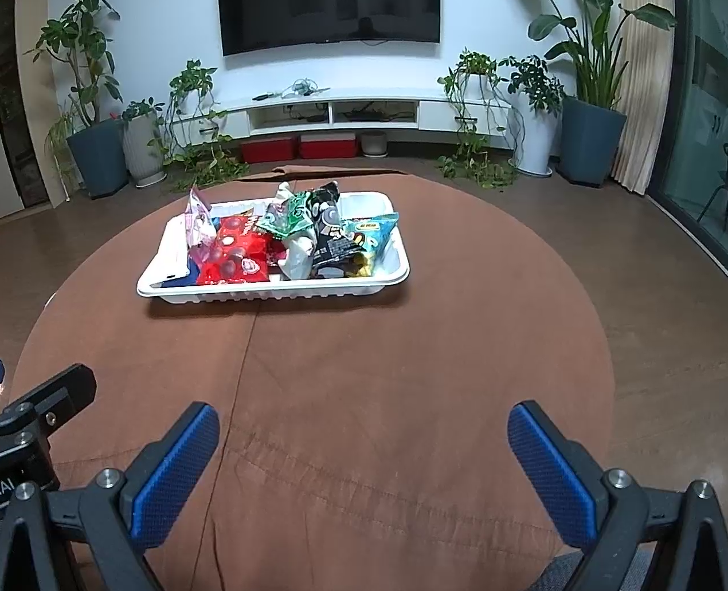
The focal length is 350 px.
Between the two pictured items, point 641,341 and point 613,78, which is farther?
point 613,78

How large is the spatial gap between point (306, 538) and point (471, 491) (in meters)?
0.109

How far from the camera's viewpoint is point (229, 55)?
6.252ft

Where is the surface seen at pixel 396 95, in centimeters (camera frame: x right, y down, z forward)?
(20.5, -126.0, 195.7)

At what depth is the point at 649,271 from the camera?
1.285m

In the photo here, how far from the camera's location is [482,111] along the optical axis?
193.7 centimetres

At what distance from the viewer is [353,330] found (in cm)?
31.2

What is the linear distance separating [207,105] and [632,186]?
3.075 m

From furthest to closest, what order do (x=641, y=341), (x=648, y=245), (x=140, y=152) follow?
1. (x=140, y=152)
2. (x=648, y=245)
3. (x=641, y=341)

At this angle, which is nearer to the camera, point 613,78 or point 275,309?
point 275,309

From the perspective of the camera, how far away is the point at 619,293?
1169mm

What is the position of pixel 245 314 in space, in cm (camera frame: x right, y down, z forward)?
(-11.6, 1.8, 33.0)

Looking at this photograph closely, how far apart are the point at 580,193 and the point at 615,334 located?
1308mm

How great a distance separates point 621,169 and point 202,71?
300.7cm

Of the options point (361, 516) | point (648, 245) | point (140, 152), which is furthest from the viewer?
point (140, 152)

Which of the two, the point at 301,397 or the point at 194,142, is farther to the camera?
the point at 194,142

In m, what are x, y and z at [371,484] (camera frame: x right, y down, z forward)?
(0.005, 0.122, 0.204)

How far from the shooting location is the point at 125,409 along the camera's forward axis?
0.237 metres

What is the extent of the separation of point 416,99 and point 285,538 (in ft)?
7.486

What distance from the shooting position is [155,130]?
1885mm

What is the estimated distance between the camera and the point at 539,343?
0.970ft

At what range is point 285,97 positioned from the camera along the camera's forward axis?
205.1 centimetres

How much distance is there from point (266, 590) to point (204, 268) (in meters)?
0.303
